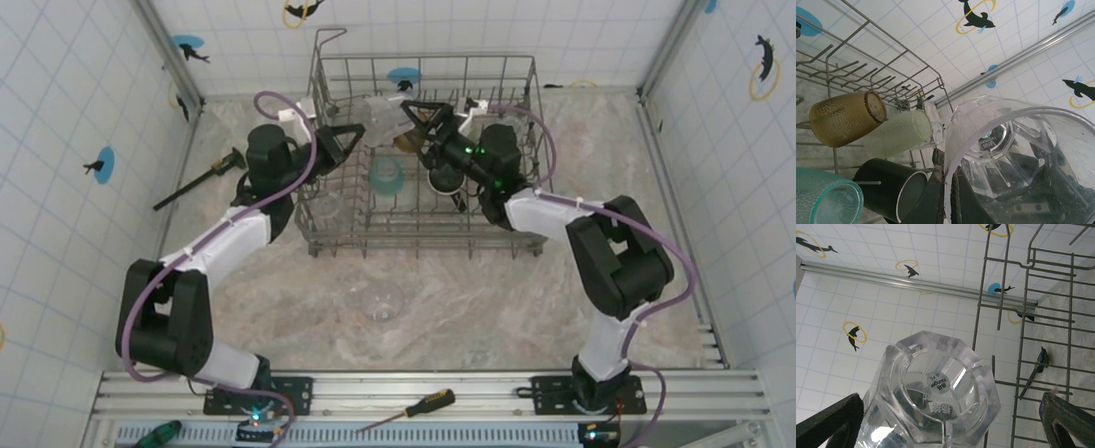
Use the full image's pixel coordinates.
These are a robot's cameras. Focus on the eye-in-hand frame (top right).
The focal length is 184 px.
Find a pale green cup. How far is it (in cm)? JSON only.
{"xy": [896, 132], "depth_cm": 31.9}
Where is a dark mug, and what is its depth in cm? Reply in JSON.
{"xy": [889, 186], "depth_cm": 25.8}
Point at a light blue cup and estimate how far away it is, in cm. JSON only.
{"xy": [824, 198], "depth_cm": 16.4}
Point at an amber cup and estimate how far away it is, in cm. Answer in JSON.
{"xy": [842, 116], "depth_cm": 23.6}
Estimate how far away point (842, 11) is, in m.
0.38
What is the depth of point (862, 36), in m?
0.44
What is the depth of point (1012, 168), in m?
0.15
